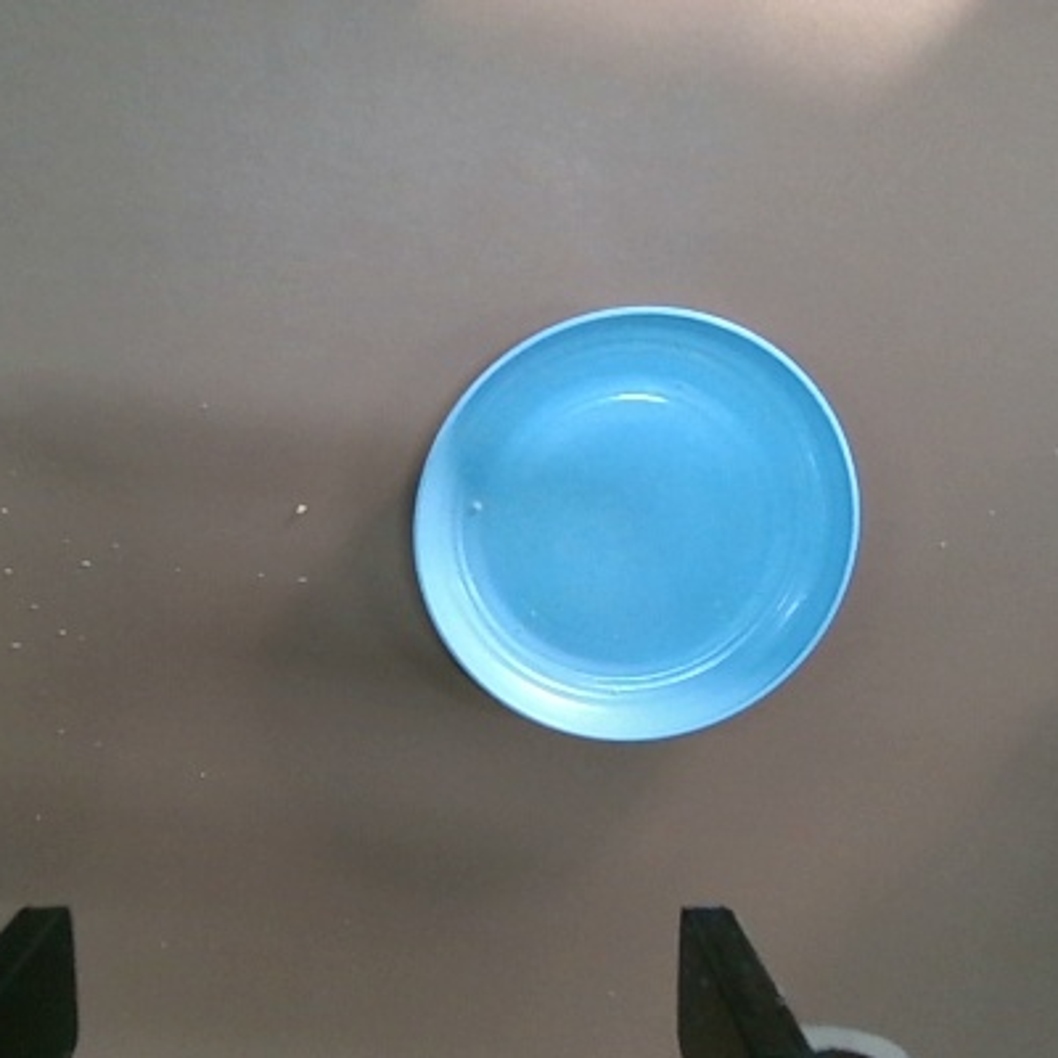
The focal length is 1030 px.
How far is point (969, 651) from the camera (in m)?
0.503
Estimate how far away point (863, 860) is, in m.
0.529
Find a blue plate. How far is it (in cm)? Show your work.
Location: (638, 509)
Endpoints: (478, 682), (794, 366)
Size in pixels = √((794 − 478)² + (682 − 366)²) = 447 px
Real size ≈ 19.7 cm
Distance = focal length × real size ÷ size in pixels = 1030 × 19.7 ÷ 447 = 45.4 cm
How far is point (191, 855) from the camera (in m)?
0.512
